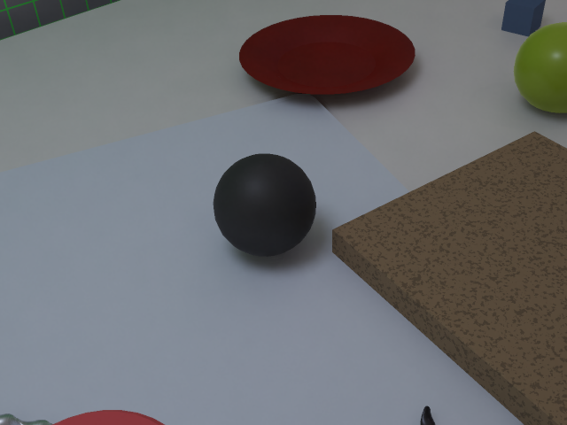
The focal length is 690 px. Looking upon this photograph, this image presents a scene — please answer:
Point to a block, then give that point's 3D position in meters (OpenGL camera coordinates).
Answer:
(523, 16), at (0.240, 0.196, -0.688)

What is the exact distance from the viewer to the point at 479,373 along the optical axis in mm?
366

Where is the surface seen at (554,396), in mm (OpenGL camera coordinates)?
(133, -90, -338)

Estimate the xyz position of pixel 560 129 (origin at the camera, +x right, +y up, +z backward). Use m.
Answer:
(0.226, 0.068, -0.562)

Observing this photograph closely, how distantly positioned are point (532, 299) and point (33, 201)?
35.7cm

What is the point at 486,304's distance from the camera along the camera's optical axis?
1.271 ft

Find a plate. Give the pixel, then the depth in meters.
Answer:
[327, 54], 0.674 meters

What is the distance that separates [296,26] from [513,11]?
0.717 ft

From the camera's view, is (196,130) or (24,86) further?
(24,86)

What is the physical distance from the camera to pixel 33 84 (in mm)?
664

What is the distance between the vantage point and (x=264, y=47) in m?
0.675

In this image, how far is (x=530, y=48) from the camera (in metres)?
0.554

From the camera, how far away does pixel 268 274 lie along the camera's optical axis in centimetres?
44.4

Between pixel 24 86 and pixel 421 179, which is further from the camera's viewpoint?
pixel 24 86

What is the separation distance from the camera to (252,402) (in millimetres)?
369

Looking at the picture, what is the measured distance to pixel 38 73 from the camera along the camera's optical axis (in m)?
0.683

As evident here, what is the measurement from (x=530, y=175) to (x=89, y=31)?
0.504 metres

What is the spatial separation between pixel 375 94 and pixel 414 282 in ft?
0.860

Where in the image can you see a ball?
(264,204)

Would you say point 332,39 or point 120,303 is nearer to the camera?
point 120,303
